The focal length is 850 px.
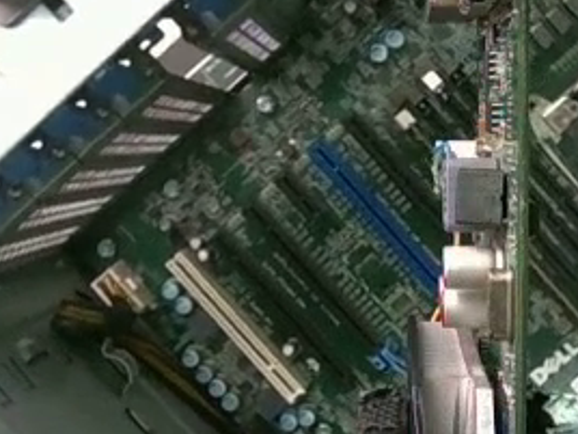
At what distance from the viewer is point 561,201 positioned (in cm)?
37.9

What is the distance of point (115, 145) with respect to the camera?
0.319 metres

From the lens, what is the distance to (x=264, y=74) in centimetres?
39.6

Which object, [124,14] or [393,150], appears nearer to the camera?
[124,14]

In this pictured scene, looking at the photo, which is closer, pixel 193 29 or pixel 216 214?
pixel 193 29

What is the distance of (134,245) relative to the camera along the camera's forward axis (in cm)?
41.0

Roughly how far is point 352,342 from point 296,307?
0.101ft

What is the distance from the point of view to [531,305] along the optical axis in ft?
1.268

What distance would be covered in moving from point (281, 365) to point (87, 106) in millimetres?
156

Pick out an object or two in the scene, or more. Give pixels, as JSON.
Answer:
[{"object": "gpu", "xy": [507, 188]}]

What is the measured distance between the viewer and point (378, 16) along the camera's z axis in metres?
0.385

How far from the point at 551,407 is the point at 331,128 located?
166 millimetres

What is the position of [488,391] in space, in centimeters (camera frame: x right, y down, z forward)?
(2.9, 2.6, 12.3)

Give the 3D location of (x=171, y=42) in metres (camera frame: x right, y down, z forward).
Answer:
(-0.039, -0.059, 0.291)

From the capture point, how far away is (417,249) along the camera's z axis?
0.390m

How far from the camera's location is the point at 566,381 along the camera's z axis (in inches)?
15.24

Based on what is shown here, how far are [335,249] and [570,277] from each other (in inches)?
4.32

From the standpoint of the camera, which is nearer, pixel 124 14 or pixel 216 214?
pixel 124 14
